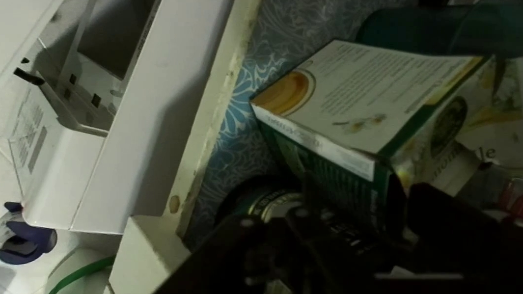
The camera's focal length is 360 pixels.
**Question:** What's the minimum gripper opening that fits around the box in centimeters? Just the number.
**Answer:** 12

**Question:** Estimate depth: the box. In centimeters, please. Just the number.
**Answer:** 17

